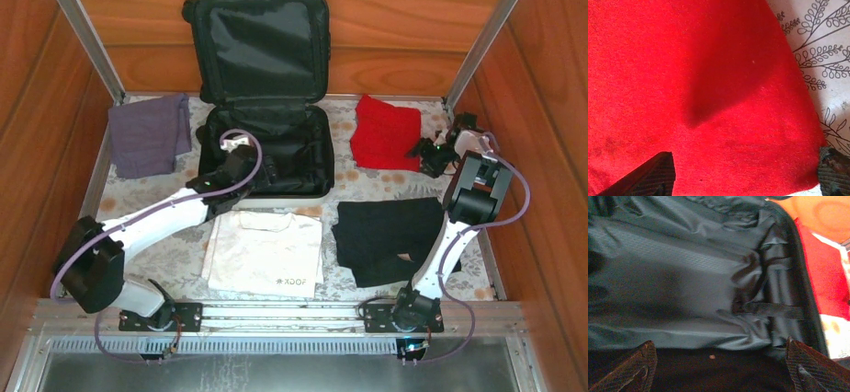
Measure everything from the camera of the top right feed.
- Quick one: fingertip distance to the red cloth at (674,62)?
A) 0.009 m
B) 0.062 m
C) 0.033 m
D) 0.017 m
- B) 0.062 m
